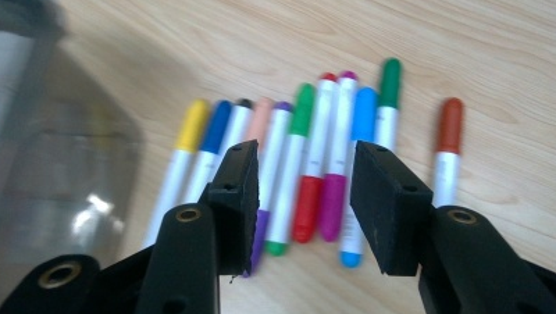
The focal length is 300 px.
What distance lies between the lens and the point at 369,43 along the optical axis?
0.266 m

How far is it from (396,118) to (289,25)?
13.3 cm

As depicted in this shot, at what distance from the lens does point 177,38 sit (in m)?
0.290

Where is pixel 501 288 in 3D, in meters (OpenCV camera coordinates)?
(0.037, 0.022, 0.050)

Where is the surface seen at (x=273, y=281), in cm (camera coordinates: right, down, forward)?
(-0.3, 8.9, 21.7)

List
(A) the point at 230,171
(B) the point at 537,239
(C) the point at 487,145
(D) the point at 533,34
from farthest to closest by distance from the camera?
(D) the point at 533,34 → (C) the point at 487,145 → (B) the point at 537,239 → (A) the point at 230,171

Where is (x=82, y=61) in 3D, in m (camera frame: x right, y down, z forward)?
(-0.193, -0.094, 0.294)

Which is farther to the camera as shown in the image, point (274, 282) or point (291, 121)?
point (291, 121)

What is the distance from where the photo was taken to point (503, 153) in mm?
226

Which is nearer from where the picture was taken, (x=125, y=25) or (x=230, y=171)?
(x=230, y=171)

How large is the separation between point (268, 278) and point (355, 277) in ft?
0.199

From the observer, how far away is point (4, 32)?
6.97 inches

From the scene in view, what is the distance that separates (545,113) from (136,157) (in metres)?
0.330

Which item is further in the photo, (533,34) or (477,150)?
(533,34)

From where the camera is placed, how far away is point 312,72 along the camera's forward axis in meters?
0.264

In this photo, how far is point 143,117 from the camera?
0.268 meters

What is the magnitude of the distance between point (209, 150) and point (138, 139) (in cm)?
7.4

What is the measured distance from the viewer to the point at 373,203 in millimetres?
87

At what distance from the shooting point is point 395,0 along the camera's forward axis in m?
0.277

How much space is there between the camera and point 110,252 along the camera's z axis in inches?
9.08

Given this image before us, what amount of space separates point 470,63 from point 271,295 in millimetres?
244

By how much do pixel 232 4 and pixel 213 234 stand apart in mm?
286

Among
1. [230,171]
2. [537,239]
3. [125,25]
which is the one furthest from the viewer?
[125,25]
